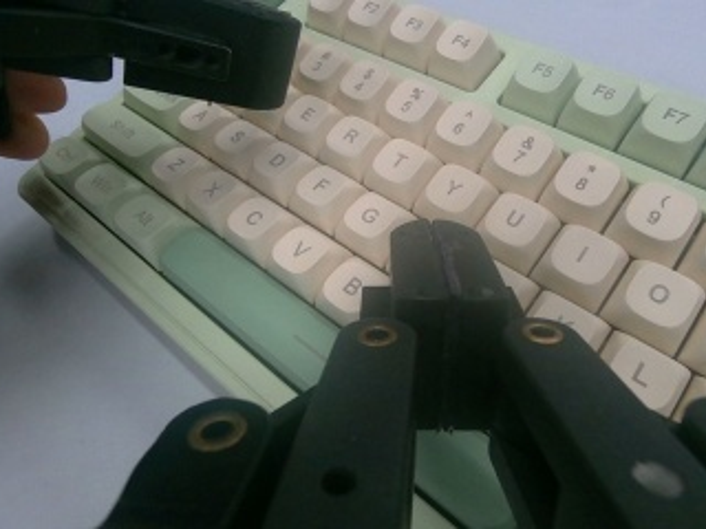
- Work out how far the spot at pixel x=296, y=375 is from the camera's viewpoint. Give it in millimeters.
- Approx. 116 millimeters.
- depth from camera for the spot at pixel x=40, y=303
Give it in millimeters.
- Approx. 177 millimeters.
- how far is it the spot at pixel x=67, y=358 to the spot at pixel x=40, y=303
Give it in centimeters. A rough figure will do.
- Approx. 3 centimeters.
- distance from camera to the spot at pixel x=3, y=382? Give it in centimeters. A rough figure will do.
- Approx. 16 centimeters.
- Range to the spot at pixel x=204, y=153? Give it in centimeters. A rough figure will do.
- Approx. 16 centimeters.
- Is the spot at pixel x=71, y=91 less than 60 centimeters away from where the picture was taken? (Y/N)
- Y.
